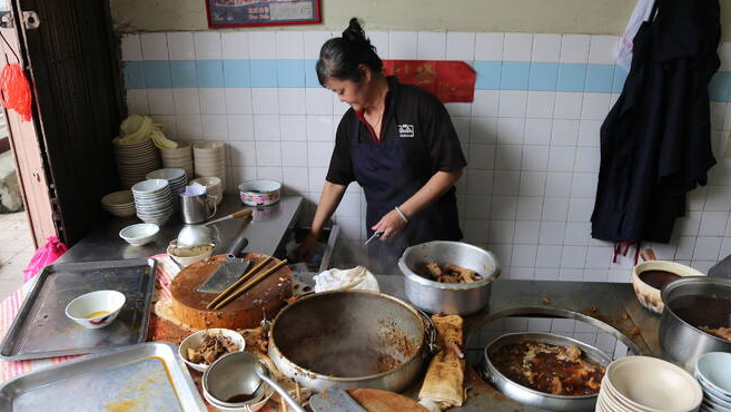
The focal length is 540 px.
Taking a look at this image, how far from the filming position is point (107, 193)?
3335mm

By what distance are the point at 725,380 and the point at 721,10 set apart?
2612 mm

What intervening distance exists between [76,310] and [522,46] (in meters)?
2.74

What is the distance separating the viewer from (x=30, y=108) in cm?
264

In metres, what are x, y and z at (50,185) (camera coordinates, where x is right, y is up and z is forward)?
(-1.63, 0.11, 2.80)

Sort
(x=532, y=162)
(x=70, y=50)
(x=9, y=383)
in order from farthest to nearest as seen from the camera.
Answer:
(x=532, y=162) > (x=70, y=50) > (x=9, y=383)

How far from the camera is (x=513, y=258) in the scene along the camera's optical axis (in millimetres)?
3801

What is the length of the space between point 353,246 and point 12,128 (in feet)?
6.92

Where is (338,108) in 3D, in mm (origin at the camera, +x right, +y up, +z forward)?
(-170, 623, 3470)

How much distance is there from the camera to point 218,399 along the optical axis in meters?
1.56

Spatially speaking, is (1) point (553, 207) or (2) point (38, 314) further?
(1) point (553, 207)

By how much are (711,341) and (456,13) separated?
235cm

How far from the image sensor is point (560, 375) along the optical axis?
1.73m

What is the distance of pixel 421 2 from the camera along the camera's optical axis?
3.23 m

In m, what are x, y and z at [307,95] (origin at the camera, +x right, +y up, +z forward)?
(-0.37, 0.71, 3.47)

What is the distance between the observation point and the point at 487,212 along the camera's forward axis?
144 inches

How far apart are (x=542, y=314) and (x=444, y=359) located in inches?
21.2

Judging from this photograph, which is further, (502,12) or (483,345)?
(502,12)

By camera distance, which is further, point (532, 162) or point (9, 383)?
point (532, 162)

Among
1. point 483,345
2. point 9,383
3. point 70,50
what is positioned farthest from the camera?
point 70,50

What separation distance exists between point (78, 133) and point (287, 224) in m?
1.26

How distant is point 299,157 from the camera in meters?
3.62

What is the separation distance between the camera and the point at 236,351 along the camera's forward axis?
1.70 metres
